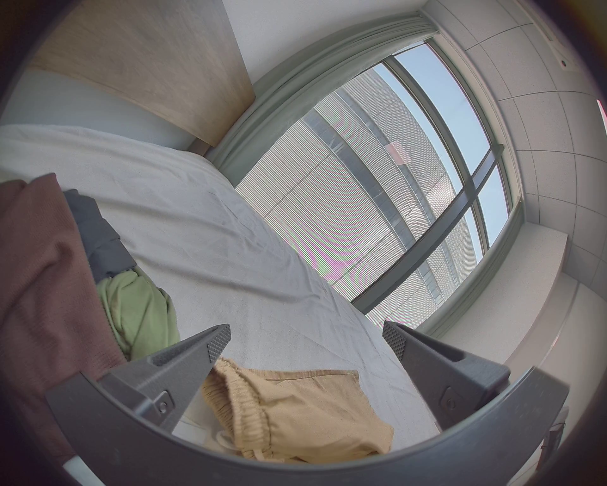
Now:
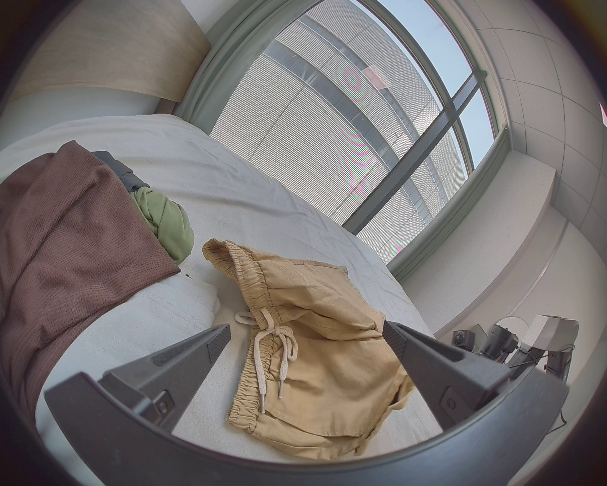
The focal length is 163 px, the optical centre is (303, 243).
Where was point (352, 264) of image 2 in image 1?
[362, 359]
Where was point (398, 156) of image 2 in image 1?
[415, 237]
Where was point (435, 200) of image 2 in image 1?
[448, 282]
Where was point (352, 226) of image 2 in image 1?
[362, 304]
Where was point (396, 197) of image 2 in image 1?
[410, 280]
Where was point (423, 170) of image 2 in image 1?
[438, 252]
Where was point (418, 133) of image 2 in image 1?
[435, 214]
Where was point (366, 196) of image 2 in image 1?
[380, 275]
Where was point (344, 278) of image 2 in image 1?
[354, 385]
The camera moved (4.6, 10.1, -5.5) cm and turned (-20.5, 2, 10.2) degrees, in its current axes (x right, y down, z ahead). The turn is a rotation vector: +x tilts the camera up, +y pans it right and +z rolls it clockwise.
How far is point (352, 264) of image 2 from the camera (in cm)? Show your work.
Match in image 1: (362, 359)
Lens distortion: too large to triangulate
Depth ~ 71.0 cm
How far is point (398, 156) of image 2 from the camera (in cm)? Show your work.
Match in image 1: (415, 237)
Lens distortion: too large to triangulate
Depth ~ 122.6 cm
